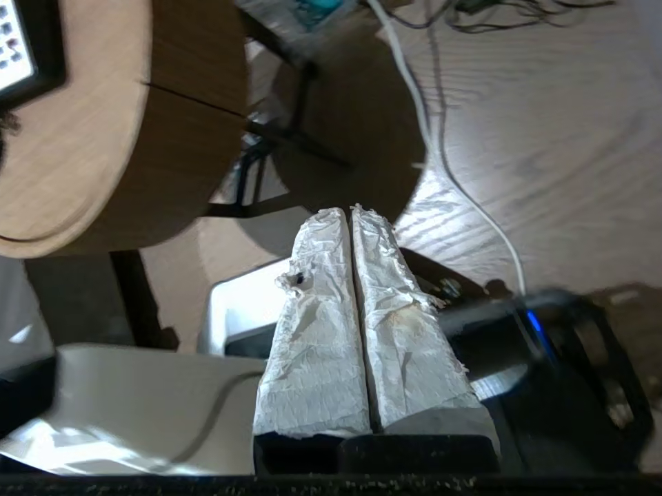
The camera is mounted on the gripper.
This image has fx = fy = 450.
Estimate the camera's range to the point at [524, 263]. Round it.
Answer:
~83 centimeters.
Check the photo: how much farther is the point at [397, 83] than the point at [627, 214]? Round it.
Answer:
~13 centimeters.
When you look at this photo, can you tell me which of the two, the point at [195, 245] or the point at [652, 85], is positioned farther away from the camera that took it?
Answer:
The point at [195, 245].
Say the depth of the point at [258, 35]. Round it.
Answer:
~75 centimeters.
distance camera the point at [544, 80]
Round it.
Answer:
~76 centimeters.
What's the as-the-crow-flies distance from the point at [627, 214] to the point at [544, 80]? Round it.
Answer:
~26 centimeters.
